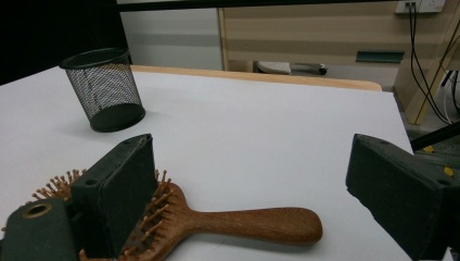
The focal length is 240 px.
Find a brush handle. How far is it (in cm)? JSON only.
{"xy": [290, 225], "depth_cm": 17.8}
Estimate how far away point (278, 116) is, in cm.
34.5
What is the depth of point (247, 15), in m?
1.392
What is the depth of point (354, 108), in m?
0.348
